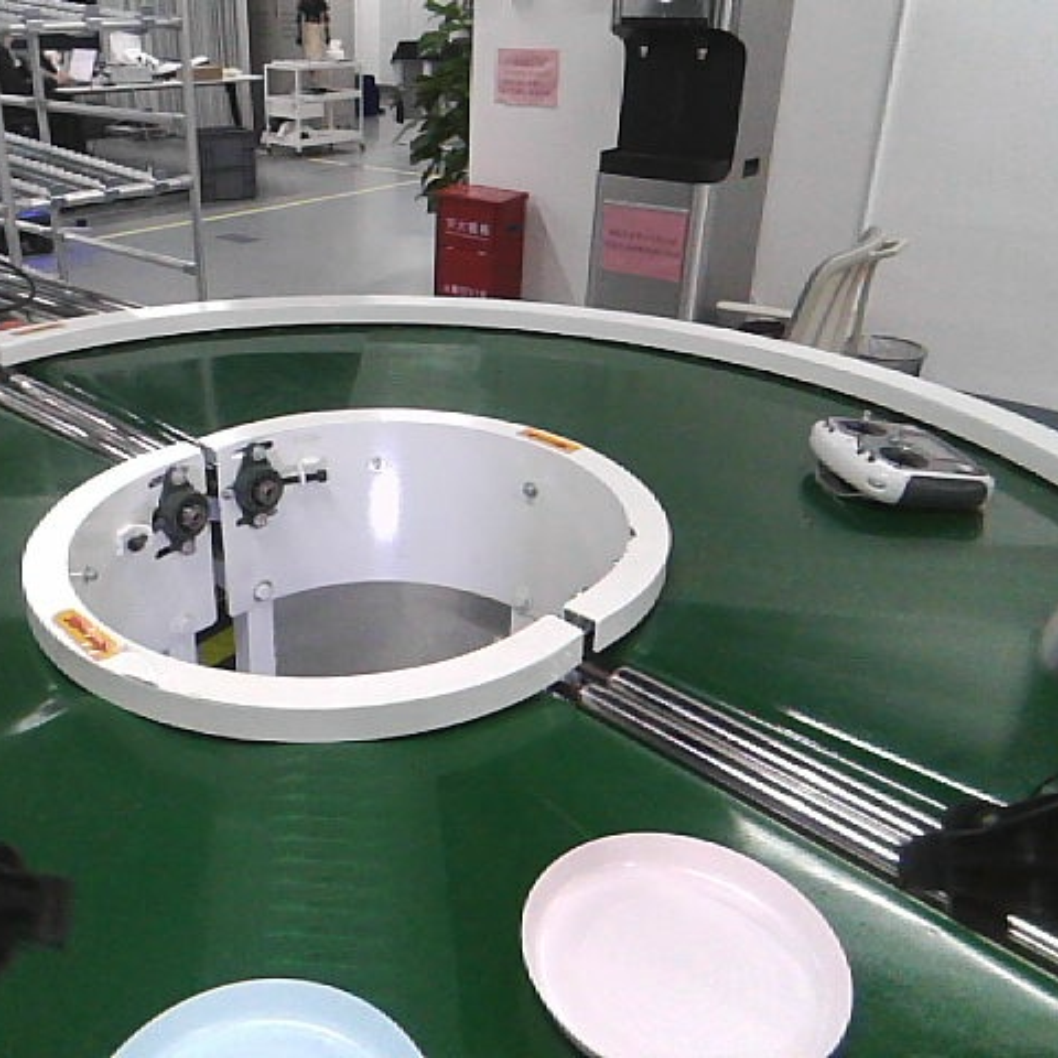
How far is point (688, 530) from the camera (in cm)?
116.0
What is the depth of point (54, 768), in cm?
80.6
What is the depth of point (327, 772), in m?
0.795
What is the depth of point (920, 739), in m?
0.839
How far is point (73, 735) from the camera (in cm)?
83.8
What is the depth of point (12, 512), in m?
1.201
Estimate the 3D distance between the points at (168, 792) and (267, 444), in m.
0.596
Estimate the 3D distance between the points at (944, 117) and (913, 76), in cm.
15.9
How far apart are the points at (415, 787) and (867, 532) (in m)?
0.650
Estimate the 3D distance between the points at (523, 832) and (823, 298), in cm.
166.5
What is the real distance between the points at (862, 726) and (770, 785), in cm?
11.3
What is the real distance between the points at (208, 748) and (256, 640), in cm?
57.7
